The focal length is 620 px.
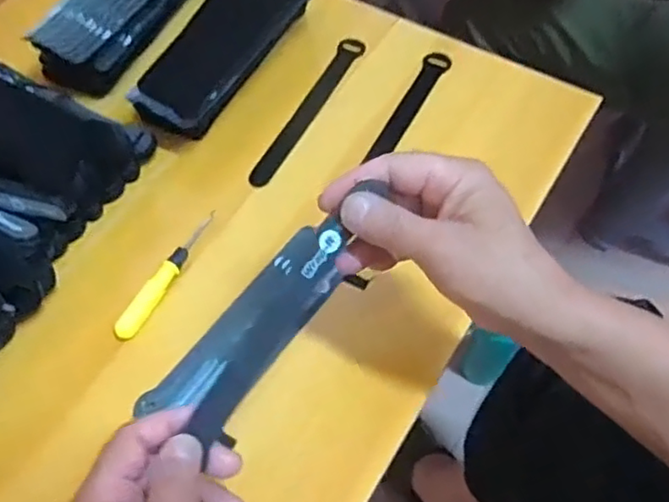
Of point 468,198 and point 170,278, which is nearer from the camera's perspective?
point 468,198

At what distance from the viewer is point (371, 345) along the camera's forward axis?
0.51m

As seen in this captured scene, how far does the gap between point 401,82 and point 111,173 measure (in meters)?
0.28

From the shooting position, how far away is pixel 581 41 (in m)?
0.75

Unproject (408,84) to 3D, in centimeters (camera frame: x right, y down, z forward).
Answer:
(6.9, -15.7, 59.9)

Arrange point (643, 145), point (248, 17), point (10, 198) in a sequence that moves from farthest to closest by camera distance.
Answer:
point (643, 145) > point (248, 17) > point (10, 198)

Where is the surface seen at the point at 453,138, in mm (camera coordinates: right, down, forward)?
(117, -111, 624)

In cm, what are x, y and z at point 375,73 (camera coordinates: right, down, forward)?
(3.9, -17.0, 60.8)

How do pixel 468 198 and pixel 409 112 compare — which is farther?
pixel 409 112

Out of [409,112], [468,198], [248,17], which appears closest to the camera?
[468,198]

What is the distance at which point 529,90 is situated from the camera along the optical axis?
60.0 cm

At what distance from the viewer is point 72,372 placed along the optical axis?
1.711ft

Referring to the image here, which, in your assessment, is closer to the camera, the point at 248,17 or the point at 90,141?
the point at 90,141

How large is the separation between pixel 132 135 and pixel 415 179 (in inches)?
11.24

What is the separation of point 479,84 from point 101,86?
14.28 inches

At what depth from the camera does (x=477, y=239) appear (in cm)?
32.3

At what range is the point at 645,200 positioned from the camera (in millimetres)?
1028

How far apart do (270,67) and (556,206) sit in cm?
66.5

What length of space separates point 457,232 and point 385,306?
194mm

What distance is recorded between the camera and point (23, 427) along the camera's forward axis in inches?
18.89

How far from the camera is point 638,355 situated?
319 mm

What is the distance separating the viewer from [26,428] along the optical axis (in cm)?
48.2

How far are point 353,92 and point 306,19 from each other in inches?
3.79
